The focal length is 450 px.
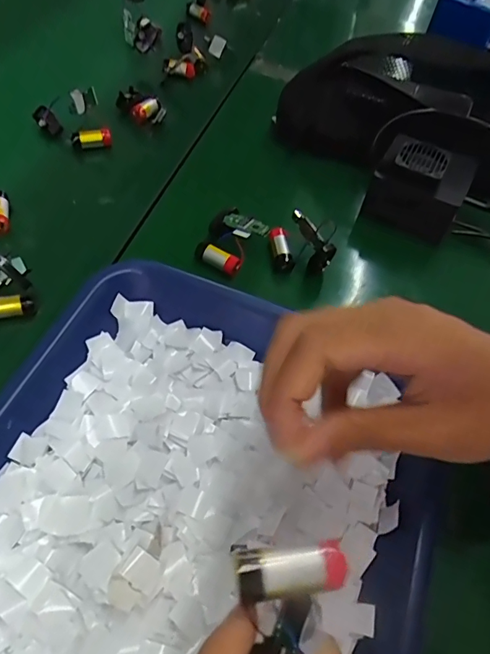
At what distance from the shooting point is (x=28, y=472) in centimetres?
25.8

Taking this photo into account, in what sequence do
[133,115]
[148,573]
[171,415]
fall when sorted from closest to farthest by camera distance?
[148,573], [171,415], [133,115]

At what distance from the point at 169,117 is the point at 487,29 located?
0.41 meters

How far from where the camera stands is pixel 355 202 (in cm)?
53.0

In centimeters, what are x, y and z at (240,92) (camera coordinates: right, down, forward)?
(-0.6, -31.5, 61.1)

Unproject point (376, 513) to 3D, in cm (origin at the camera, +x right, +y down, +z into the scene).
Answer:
(7.5, 10.6, 25.9)

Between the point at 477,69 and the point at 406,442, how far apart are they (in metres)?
0.41

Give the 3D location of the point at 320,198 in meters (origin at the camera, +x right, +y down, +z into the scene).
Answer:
(0.095, -0.161, 0.569)

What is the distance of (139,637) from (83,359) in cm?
16.2

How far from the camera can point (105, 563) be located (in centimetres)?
23.5

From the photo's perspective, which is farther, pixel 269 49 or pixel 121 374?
pixel 269 49

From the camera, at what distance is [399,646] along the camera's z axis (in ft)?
0.77

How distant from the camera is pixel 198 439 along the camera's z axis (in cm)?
27.5

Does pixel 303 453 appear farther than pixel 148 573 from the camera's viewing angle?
No

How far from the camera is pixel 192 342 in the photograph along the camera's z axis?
312 mm

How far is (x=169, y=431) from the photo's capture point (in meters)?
0.28

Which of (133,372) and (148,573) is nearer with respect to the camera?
(148,573)

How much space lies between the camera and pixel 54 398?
0.28 meters

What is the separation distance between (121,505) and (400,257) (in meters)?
0.34

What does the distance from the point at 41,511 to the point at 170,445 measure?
7.6cm

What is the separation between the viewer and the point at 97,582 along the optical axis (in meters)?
0.23

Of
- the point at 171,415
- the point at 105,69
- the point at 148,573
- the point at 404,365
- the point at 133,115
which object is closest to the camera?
the point at 404,365

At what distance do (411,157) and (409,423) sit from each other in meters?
0.28
